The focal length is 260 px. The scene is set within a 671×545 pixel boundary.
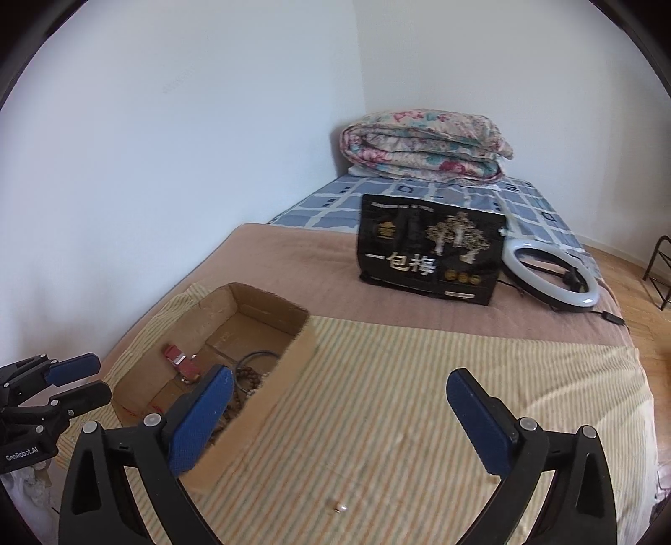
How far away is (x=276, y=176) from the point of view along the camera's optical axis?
2.517 feet

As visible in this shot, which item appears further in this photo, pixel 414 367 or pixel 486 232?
pixel 486 232

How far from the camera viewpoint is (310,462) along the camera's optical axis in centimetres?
22.3

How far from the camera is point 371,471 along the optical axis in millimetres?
210

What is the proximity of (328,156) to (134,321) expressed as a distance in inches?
39.03

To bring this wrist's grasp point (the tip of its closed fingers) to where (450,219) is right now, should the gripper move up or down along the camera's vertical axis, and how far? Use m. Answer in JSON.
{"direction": "up", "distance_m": 0.143}

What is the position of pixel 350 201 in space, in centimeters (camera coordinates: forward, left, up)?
(84.1, -4.7, 30.6)

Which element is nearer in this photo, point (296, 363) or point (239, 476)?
point (239, 476)

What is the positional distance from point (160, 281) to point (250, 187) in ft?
1.23

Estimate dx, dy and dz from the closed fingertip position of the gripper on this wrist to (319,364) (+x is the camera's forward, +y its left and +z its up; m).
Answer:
(0.195, 0.023, -0.058)

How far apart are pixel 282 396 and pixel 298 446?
0.07 metres

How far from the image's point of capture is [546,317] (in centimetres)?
33.3

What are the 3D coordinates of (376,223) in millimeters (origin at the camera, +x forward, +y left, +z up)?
(399, -64, 108)

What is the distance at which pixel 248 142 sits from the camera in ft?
2.02

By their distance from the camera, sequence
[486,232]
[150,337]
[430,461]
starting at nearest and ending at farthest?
[430,461]
[486,232]
[150,337]

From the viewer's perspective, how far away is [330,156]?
1.05 metres

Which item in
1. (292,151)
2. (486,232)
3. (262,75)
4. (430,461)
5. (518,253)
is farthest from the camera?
(292,151)

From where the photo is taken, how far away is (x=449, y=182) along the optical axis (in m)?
0.96

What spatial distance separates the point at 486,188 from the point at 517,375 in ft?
3.13

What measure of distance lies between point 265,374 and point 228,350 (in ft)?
0.26

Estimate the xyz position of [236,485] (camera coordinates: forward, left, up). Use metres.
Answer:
(0.200, 0.106, -0.205)

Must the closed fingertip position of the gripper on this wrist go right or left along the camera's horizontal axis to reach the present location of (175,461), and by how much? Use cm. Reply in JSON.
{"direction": "left", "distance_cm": 5.0}

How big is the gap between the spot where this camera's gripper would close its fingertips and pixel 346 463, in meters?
0.17

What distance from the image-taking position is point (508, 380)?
0.26m

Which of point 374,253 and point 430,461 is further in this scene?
point 374,253

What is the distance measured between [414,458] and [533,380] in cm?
18.9

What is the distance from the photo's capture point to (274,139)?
0.71m
